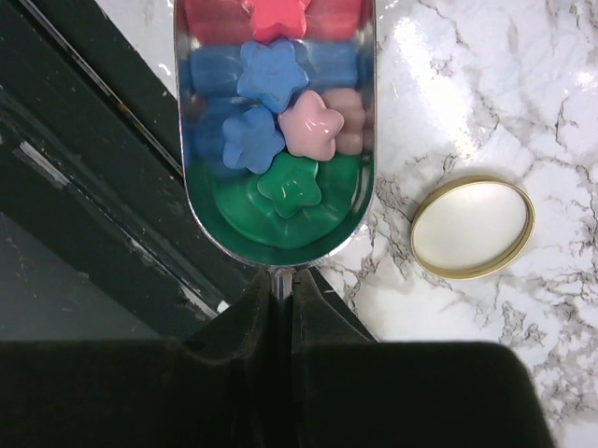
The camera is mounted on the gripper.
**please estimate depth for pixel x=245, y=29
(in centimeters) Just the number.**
10.6

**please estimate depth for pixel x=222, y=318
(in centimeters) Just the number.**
9.1

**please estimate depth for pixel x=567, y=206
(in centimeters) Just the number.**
26.2

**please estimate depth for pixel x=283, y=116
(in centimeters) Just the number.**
11.2

